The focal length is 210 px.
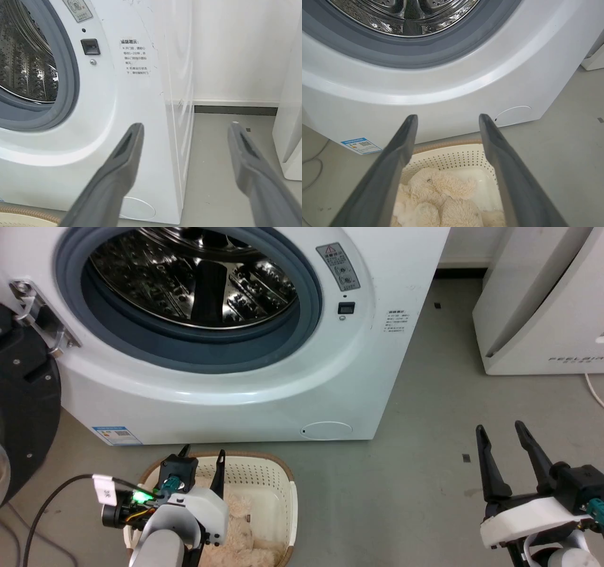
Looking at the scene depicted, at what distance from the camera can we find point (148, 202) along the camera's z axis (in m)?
0.49

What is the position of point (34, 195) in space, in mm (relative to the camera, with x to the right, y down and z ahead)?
(-308, 221, 604)

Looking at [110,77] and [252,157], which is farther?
[110,77]

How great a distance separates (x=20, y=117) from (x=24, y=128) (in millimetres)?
28

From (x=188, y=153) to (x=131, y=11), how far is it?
1.638 ft

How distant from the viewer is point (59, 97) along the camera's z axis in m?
0.38

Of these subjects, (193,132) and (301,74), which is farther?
(193,132)

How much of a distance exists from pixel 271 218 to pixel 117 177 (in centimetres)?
5.5

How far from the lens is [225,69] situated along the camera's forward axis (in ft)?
2.59

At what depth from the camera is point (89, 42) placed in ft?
1.00

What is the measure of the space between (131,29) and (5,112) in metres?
0.38

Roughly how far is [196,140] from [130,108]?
535 millimetres

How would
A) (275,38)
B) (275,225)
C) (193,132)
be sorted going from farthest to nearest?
(193,132) > (275,38) > (275,225)

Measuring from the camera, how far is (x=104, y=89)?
34.8 cm

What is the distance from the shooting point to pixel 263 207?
0.07 m

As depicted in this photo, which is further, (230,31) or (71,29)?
(230,31)

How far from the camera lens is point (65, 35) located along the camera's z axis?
0.31 metres

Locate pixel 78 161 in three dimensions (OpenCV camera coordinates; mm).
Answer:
(-143, 96, 446)

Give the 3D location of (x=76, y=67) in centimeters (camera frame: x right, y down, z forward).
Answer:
(-11.1, -7.0, 34.1)

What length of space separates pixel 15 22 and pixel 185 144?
0.56 m

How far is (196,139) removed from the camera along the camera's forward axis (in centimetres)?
81.5

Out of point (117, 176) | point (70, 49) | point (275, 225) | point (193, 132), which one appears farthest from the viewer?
point (193, 132)

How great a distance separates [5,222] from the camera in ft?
1.73
